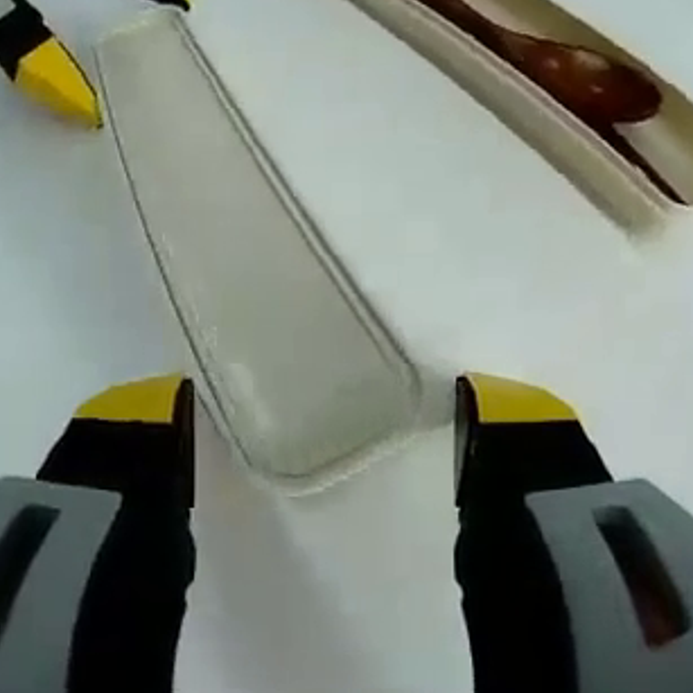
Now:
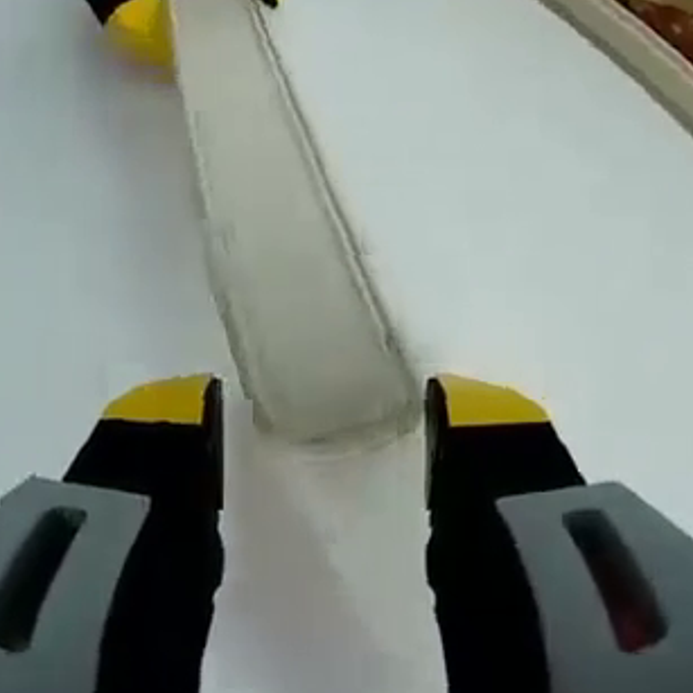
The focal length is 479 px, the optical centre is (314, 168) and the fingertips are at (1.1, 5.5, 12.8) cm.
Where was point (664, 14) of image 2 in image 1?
[544, 50]
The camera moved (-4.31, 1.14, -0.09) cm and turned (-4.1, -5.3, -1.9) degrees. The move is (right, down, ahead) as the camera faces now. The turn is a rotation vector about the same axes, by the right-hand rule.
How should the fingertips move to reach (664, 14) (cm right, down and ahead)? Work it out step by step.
Match in image 1: (544, 50)
Lens distortion: too large to triangulate
Depth ≈ 15.5 cm
Right of the camera ≈ 14.8 cm
Down from the camera ≈ -6.5 cm
From the fingertips = (right, down, depth) − fingertips = (14.8, -6.5, 15.5) − (1.1, 5.5, 12.8) = (13.7, -12.0, 2.7) cm
Between the fingers? no
